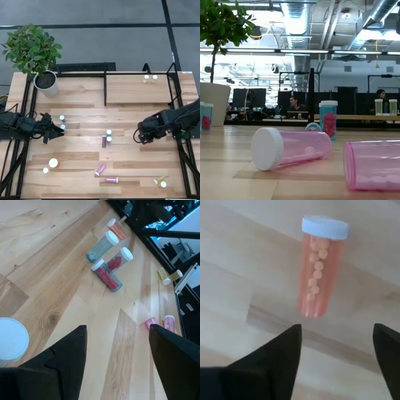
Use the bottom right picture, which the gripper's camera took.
Input: how much do i slide the jaws over and up or down so they're lined up on the orange medicine bottle near 319,266
Output: 0.4 inches to the left and 1.4 inches up
Input: How much more forward travel do the fingers need to be level with the orange medicine bottle near 319,266?
Output: 0.7 inches
